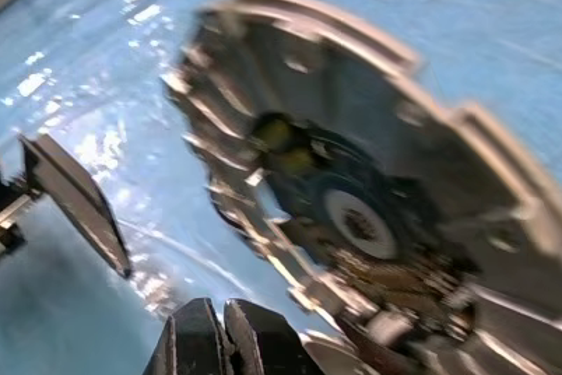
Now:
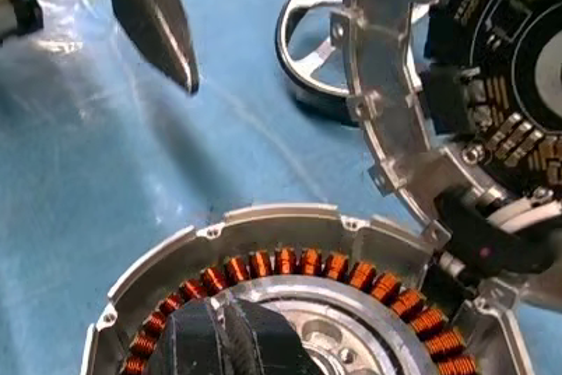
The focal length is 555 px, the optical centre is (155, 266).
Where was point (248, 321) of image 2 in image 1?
on the gripper
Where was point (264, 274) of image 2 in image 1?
out of view
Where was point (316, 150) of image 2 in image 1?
[267, 276]
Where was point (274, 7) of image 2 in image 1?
hidden
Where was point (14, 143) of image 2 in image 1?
[29, 339]
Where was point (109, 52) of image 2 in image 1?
hidden
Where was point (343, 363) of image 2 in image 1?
out of view
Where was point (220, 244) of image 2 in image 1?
out of view
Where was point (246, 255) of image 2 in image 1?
out of view
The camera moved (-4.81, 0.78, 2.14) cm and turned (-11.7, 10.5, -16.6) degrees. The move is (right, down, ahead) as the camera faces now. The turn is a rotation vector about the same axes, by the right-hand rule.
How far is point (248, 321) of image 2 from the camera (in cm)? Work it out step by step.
Match in image 1: it moves with the camera, so can't triangulate
Estimated depth ≈ 8.4 cm
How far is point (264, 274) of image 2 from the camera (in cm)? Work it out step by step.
Match in image 1: out of view, so can't triangulate
Estimated depth ≈ 13.7 cm
